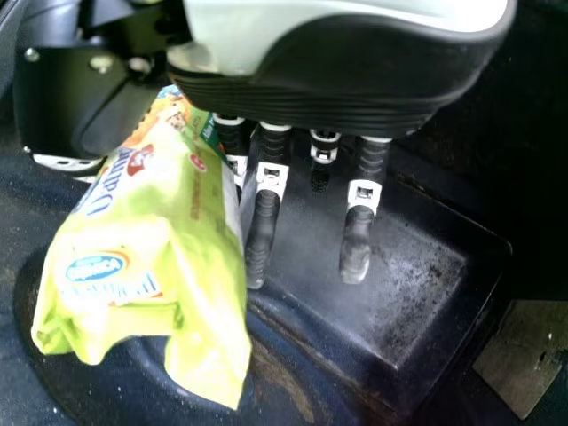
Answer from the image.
<question>What's the depth to the spot at column 316, row 314? Roughly is fine. Tell me briefly.</question>
<answer>Approximately 30 centimeters.</answer>
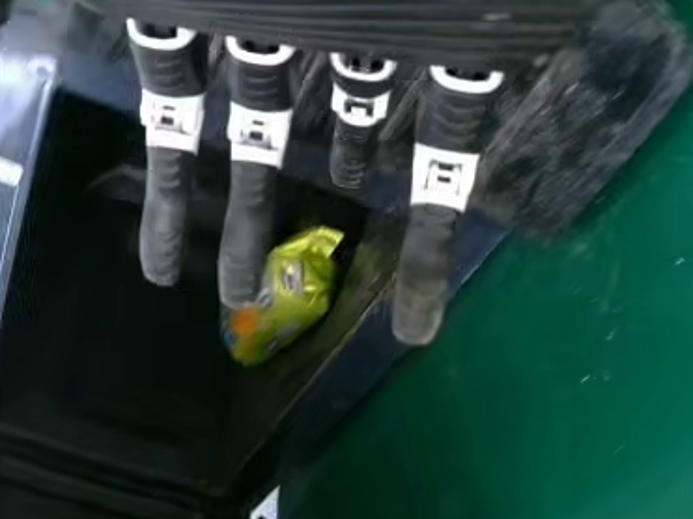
<question>What's the depth to the spot at column 473, row 292? Roughly is fine. Tell me briefly.</question>
<answer>Approximately 36 centimeters.</answer>
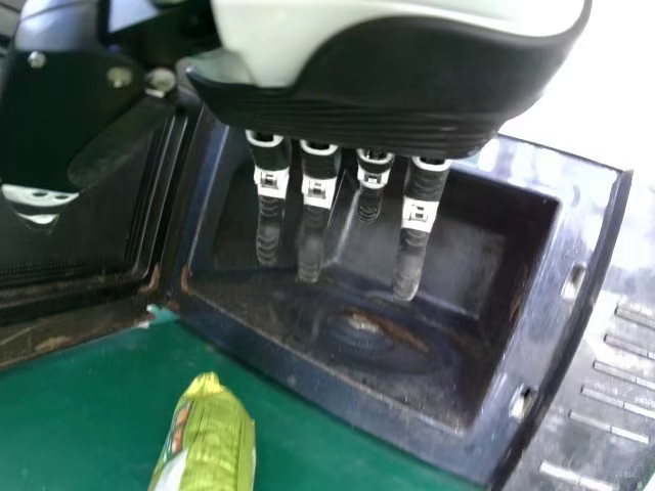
<question>What's the depth to the round hub at pixel column 360, row 323? Roughly is fine. Tell me briefly.</question>
<answer>Approximately 42 centimeters.</answer>
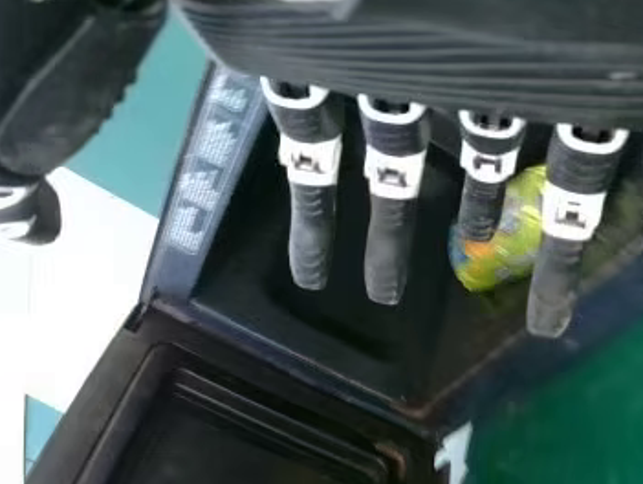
<question>What's the depth to the spot at column 129, row 435? Roughly is fine. Tell me briefly.</question>
<answer>Approximately 43 centimeters.</answer>
